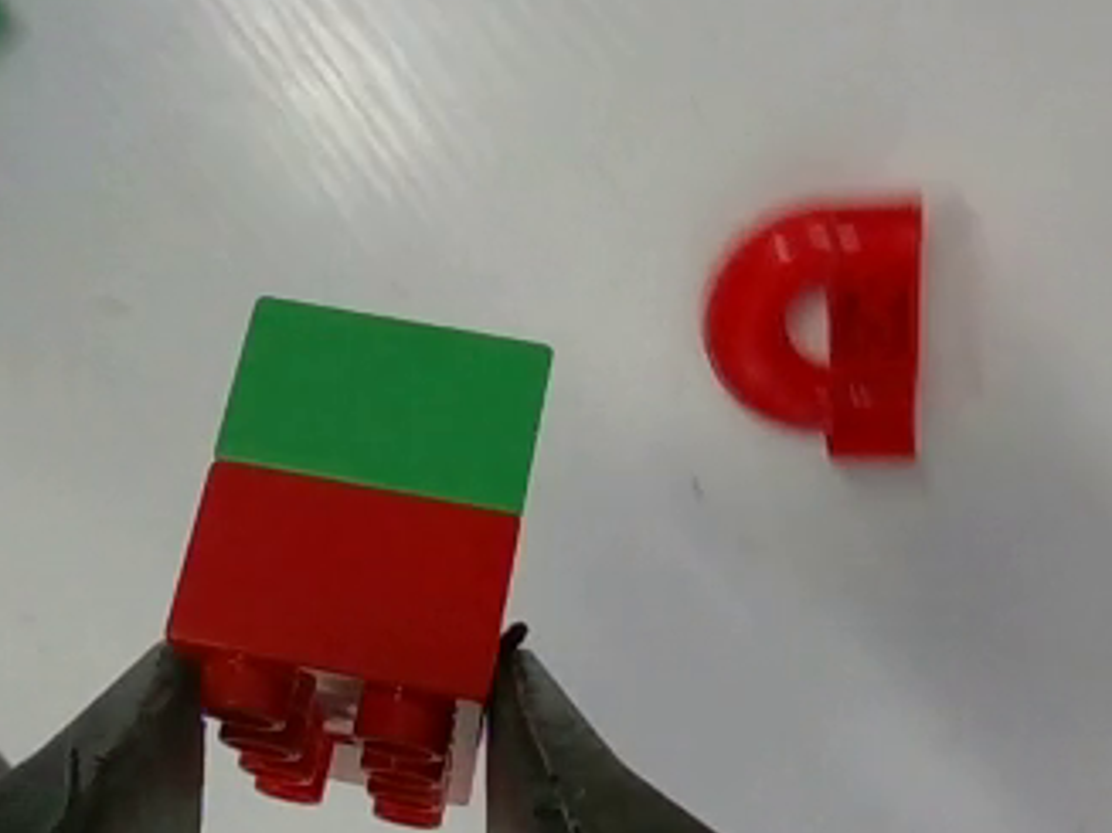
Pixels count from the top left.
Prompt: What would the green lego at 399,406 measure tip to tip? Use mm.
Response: 31

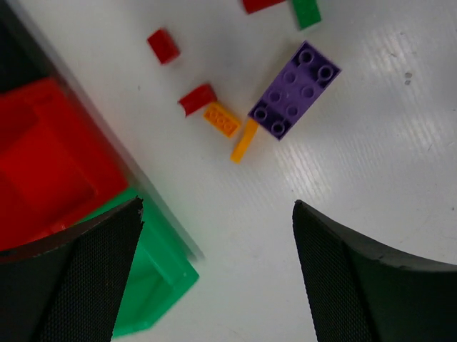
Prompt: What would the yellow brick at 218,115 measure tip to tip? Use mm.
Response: 31

